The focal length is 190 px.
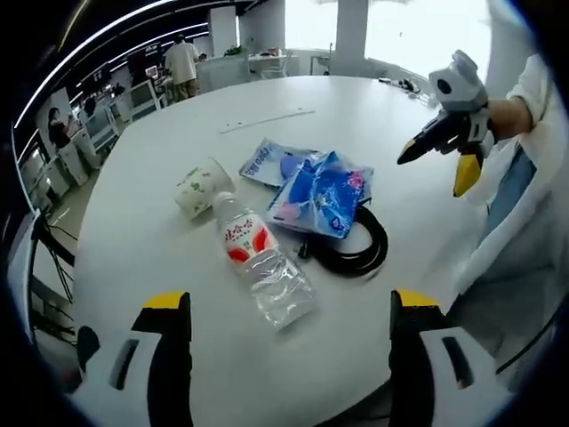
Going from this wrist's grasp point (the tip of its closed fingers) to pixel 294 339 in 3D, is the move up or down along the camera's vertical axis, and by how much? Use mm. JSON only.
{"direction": "down", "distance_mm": 83}

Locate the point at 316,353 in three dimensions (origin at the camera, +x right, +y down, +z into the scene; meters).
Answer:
(0.027, 0.147, 0.152)

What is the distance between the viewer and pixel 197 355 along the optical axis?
0.464 ft

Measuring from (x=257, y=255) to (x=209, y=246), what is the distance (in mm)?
101

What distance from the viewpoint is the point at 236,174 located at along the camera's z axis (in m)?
0.323

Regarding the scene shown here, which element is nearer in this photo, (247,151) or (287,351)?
(287,351)

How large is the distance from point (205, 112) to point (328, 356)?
2.414 feet

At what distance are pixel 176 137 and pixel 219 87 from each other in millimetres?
1163

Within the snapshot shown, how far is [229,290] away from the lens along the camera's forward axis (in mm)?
196

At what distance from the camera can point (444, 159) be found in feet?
1.303

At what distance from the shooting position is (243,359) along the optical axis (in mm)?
145

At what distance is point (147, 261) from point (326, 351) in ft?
0.873

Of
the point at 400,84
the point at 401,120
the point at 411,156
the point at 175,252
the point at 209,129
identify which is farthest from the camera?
the point at 400,84

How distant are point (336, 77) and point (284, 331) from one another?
134.6 centimetres

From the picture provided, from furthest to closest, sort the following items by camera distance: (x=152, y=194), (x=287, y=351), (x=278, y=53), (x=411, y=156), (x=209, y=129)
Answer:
(x=278, y=53) → (x=209, y=129) → (x=152, y=194) → (x=411, y=156) → (x=287, y=351)

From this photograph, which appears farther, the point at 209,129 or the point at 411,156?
the point at 209,129

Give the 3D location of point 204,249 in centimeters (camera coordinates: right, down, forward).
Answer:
(-11.6, 5.1, 22.9)

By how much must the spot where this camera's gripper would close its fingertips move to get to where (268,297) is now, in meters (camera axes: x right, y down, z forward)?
(-0.018, 0.032, 0.041)

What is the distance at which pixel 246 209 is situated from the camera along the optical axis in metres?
0.216

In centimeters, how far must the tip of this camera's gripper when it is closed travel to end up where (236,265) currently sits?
6.6

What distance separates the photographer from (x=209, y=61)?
1079mm

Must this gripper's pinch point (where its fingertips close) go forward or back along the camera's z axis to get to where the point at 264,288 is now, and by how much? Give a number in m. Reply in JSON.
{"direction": "forward", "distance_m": 0.041}

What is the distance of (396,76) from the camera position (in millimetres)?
1682

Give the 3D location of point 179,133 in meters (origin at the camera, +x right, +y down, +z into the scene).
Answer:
(-0.337, -0.234, 0.459)

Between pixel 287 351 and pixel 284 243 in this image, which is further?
pixel 284 243

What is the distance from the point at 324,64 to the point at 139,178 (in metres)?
3.041

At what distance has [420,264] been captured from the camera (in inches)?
8.31
